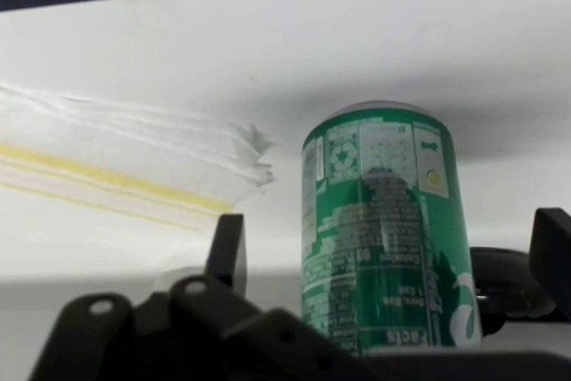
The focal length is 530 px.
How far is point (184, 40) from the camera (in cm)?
16.2
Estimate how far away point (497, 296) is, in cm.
30.7
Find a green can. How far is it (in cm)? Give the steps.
Position in the image: (381, 229)
Endpoints: (301, 232), (464, 221)
Size in pixels = sqrt((464 - 301)^2 + (232 - 221)^2) = 163 px
Real size ≈ 5.5 cm
Distance from the camera = focal length * real size / size in pixels = 530 * 5.5 / 163 = 17.9 cm
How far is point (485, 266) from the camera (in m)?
0.31
